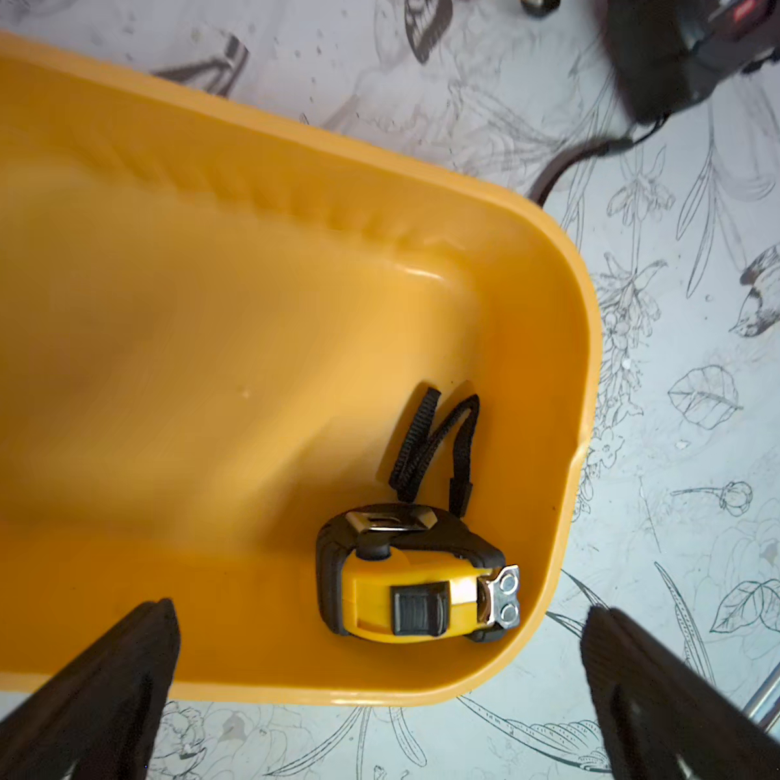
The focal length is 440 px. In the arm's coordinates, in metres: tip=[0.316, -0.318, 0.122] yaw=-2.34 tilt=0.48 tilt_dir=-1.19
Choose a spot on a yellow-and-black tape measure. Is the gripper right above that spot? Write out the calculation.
Yellow-and-black tape measure: pixel (415, 580)
Going straight down, the gripper lands at: (345, 513)
Offset right in the image ≈ 0.020 m
Offset up in the image ≈ -0.013 m
Image right, in the arm's axes = (cos(yaw), sin(yaw)) = (cos(-2.34), sin(-2.34)) = (-0.696, -0.718)
Image up, in the arm's axes = (-sin(yaw), cos(yaw)) = (0.718, -0.696)
Move = offset right × image right + offset up × image up = 0.020 × (-0.696, -0.718) + (-0.013) × (0.718, -0.696) = (-0.023, -0.005) m
Goal = tip + move = (0.316, -0.318) + (-0.023, -0.005) = (0.293, -0.323) m
Distance to move = √((-0.023)² + (-0.005)²) = 0.024 m
Lined up (within 0.02 m)? 0.024 ≥ 0.02, so no
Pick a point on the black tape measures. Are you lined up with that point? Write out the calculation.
Black tape measures: pixel (691, 47)
Going straight down, the gripper lands at: (345, 513)
Offset right in the image ≈ 0.143 m
Offset up in the image ≈ 0.176 m
Image right, in the arm's axes = (cos(yaw), sin(yaw)) = (cos(-2.34), sin(-2.34)) = (-0.696, -0.718)
Image up, in the arm's axes = (-sin(yaw), cos(yaw)) = (0.718, -0.696)
Move = offset right × image right + offset up × image up = 0.143 × (-0.696, -0.718) + 0.176 × (0.718, -0.696) = (0.027, -0.225) m
Goal = tip + move = (0.316, -0.318) + (0.027, -0.225) = (0.343, -0.543) m
Distance to move = √(0.027² + (-0.225)²) = 0.227 m
Lined up (within 0.02 m)? 0.227 ≥ 0.02, so no
